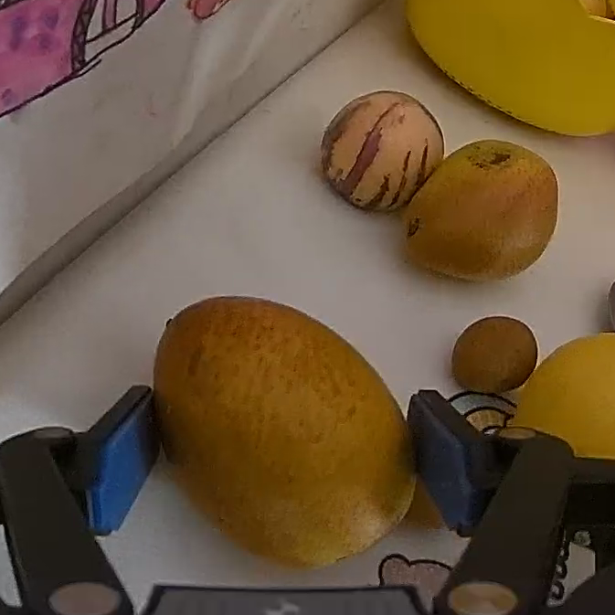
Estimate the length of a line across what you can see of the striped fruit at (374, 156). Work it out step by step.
Physical size ≈ 4.8 cm
Endpoints: (342, 197), (418, 101)
Size in the image = √((418 − 342)² + (197 − 101)²) = 122 px
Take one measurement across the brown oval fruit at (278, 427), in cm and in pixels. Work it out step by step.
Physical size ≈ 4.4 cm
Endpoints: (199, 507), (356, 350)
Size in the image = √((356 − 199)² + (507 − 350)²) = 222 px
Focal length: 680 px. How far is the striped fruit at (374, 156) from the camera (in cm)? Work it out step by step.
Depth = focal length × physical size ÷ size in the image = 680 × 4.8 ÷ 122 = 26.8 cm
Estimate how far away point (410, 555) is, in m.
0.164
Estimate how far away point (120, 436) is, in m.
0.109
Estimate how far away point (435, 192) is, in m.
0.237
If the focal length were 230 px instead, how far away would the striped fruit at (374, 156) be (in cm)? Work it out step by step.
Depth = focal length × physical size ÷ size in the image = 230 × 4.8 ÷ 122 = 9.0 cm
